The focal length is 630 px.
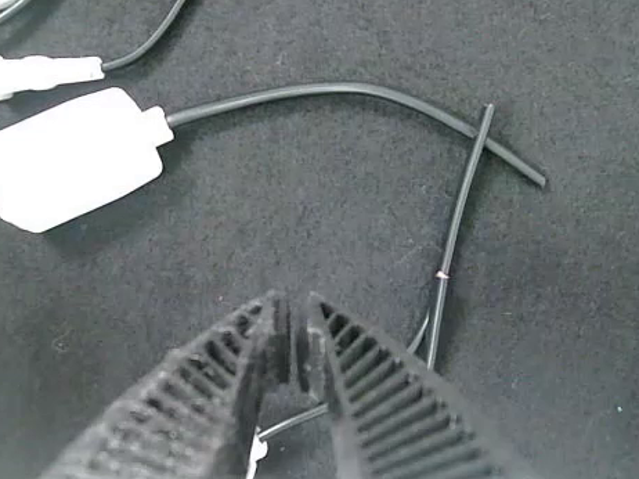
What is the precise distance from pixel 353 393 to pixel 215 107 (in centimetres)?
12.6

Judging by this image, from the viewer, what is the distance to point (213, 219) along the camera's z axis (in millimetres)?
203

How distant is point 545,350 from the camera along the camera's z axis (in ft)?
0.615

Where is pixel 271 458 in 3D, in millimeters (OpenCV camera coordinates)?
(-14, 67, 192)

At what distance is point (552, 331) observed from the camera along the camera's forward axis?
18.8 cm

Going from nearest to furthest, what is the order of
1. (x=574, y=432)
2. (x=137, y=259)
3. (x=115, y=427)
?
1. (x=115, y=427)
2. (x=574, y=432)
3. (x=137, y=259)

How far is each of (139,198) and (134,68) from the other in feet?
0.147

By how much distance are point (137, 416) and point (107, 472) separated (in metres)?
0.011

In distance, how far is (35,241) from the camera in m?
0.209

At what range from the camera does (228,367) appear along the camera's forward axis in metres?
0.113

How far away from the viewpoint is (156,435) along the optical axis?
95 millimetres

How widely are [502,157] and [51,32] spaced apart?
0.157m

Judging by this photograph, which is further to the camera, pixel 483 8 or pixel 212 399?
pixel 483 8

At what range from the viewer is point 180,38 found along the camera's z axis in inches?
8.35

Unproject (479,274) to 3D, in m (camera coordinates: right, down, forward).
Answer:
(0.049, 0.011, 0.192)

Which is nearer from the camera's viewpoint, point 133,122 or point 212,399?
point 212,399

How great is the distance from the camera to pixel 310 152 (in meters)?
0.202

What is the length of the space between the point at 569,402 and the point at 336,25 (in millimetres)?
138

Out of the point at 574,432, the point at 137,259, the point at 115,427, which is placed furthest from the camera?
the point at 137,259

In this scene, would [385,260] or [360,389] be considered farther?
[385,260]

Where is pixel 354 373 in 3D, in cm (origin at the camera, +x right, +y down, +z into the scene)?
(0.6, 2.4, 11.3)

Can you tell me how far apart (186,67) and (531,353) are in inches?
5.65

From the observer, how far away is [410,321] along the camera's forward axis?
192 millimetres
